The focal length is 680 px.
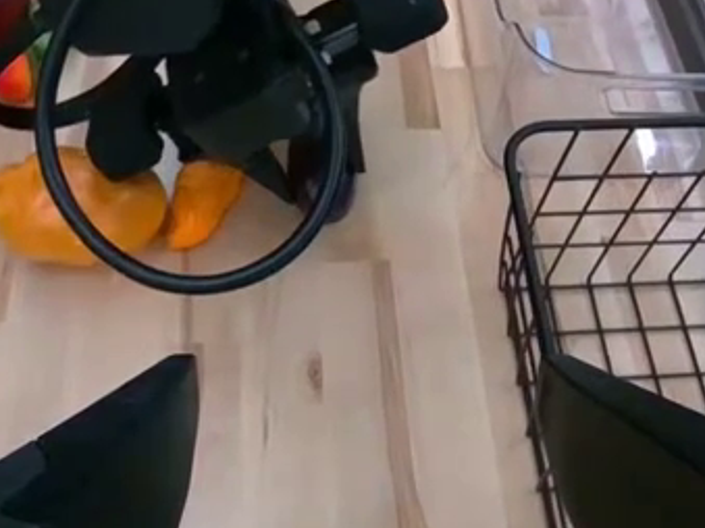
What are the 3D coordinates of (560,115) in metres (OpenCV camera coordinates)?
(0.130, -0.094, 0.433)

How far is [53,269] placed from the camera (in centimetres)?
38.2

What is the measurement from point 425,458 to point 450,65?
0.27 m

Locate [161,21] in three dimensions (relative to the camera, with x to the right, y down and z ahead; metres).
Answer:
(-0.063, -0.080, 0.219)

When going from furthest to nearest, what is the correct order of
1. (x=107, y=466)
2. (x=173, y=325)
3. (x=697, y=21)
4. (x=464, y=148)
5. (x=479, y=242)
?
(x=697, y=21)
(x=464, y=148)
(x=479, y=242)
(x=173, y=325)
(x=107, y=466)

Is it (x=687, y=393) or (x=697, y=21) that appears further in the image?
(x=697, y=21)

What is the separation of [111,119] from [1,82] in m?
0.14

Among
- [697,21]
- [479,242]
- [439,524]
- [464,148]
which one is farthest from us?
[697,21]

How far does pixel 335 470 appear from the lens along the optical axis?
34.6cm

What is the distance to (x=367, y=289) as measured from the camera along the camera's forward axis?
394 mm

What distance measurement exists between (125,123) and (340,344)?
16.2cm

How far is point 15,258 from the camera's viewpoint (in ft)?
1.26

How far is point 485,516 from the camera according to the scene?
342mm

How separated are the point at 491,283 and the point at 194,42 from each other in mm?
239

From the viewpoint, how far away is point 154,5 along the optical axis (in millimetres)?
215

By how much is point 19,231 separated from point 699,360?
0.38 meters

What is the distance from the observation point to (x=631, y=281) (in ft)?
1.35

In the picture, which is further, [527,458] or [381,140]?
[381,140]

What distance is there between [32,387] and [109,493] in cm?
32.1

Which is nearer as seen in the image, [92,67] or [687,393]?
[687,393]

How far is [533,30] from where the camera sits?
1.643ft

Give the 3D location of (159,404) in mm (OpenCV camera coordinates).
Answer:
(-24, 18, 84)

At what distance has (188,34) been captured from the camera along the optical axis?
22.4 centimetres
